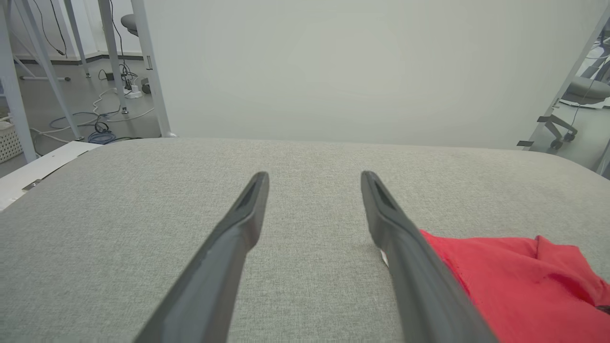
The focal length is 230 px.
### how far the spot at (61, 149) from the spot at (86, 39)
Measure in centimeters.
242.1cm.

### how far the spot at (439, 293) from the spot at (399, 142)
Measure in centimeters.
74.9cm.

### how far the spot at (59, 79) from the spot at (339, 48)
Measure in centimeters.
247.2cm.

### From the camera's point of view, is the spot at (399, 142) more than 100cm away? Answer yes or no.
No.

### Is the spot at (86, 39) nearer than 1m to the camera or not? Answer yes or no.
No.

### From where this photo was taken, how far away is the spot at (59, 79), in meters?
1.811m.

